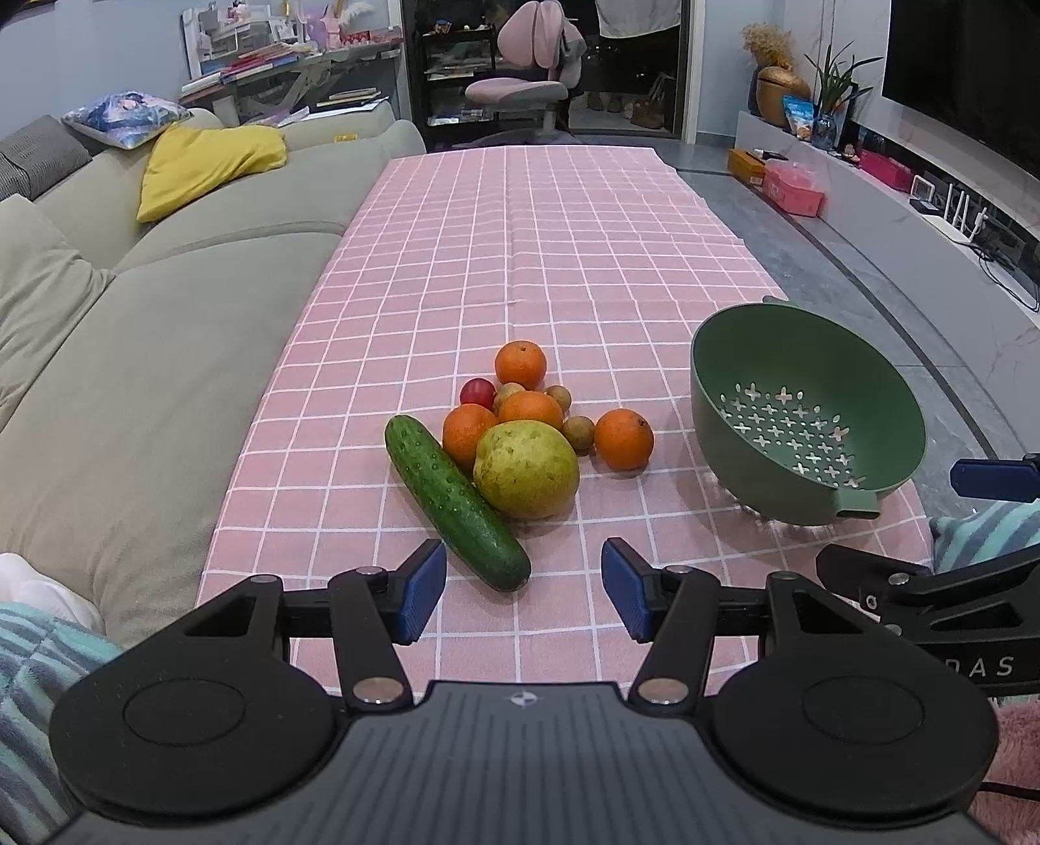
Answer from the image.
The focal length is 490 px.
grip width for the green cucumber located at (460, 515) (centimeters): 3.4
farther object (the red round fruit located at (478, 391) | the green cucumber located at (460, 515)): red round fruit
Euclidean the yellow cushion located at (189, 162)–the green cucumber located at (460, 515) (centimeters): 129.7
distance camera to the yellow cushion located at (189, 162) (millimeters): 906
